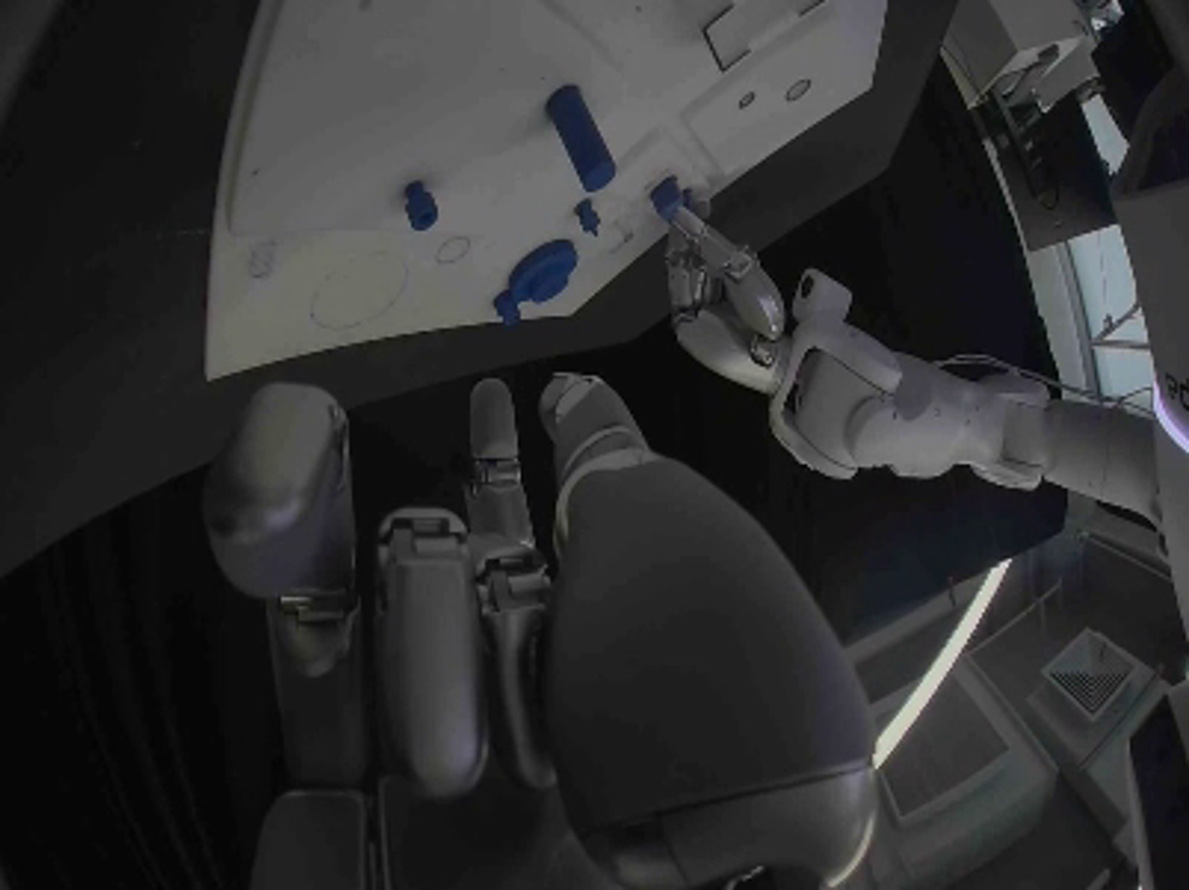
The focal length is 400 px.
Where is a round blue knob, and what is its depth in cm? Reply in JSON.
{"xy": [539, 276], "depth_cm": 29.7}
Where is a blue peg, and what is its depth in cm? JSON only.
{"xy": [581, 134], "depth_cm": 14.1}
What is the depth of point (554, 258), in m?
0.288
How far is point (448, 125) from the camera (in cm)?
12.5
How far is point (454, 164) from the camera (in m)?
0.147
